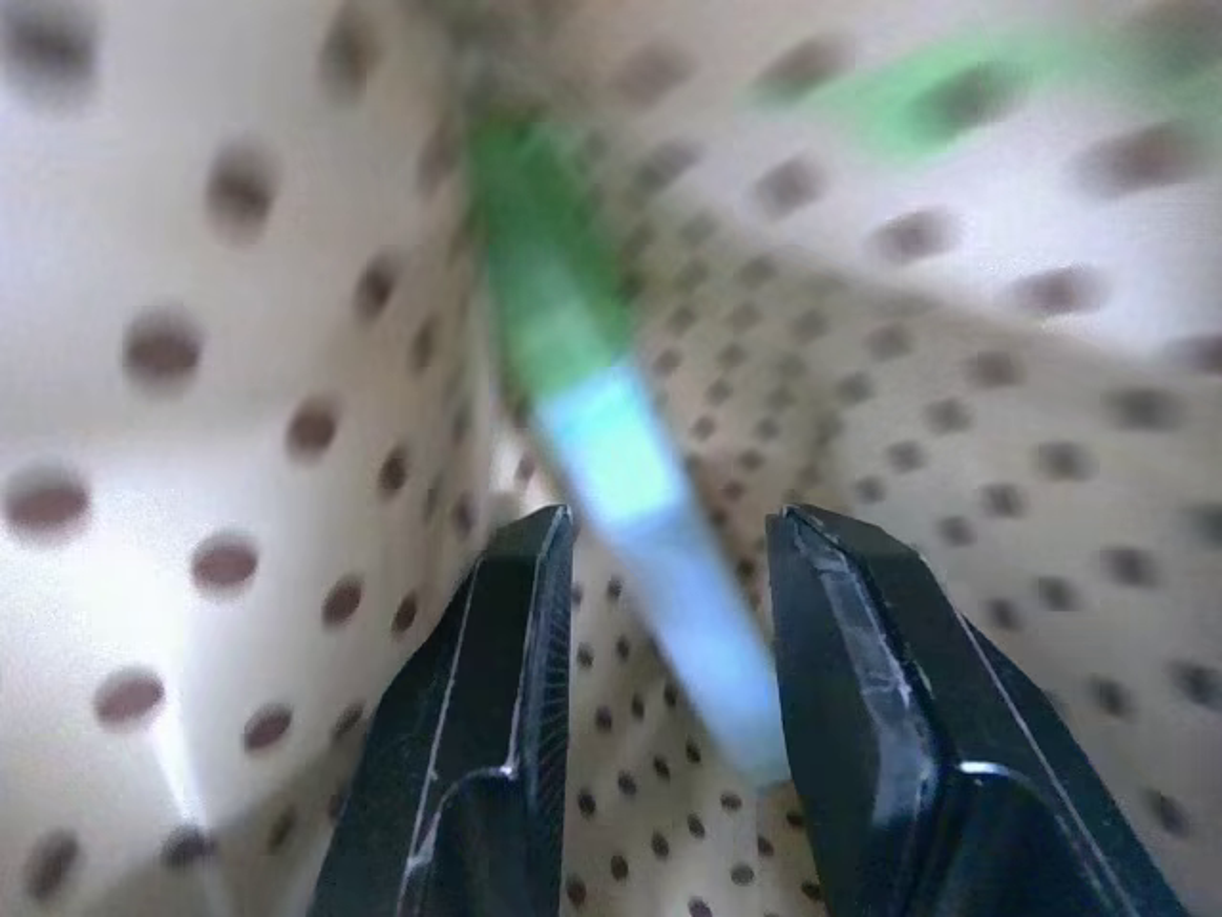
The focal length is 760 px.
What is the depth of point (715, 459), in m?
0.125
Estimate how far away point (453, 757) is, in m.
0.063
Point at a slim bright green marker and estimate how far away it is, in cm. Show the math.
Location: (613, 461)
Endpoints: (562, 479), (669, 438)
Apparent span = √((669 - 562)² + (479 - 438)²) = 115 px
True span ≈ 1.7 cm
Depth = focal length × true span / apparent span = 760 × 1.7 / 115 = 11.2 cm
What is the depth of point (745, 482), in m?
0.122
